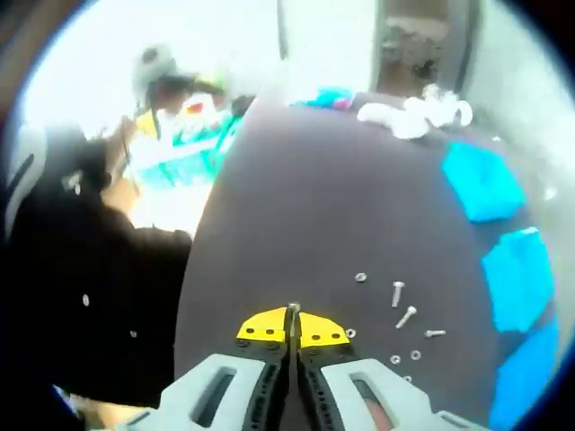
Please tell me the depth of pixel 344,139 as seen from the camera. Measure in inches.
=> About 11.2 in.
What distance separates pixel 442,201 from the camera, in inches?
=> Roughly 8.3 in from the viewpoint.
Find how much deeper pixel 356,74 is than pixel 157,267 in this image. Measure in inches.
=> It's 33.5 in deeper.
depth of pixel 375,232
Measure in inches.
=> Approximately 7.6 in.
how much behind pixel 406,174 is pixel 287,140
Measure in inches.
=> 2.0 in behind.
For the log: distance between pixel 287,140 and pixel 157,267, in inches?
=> Around 12.6 in, point to point.
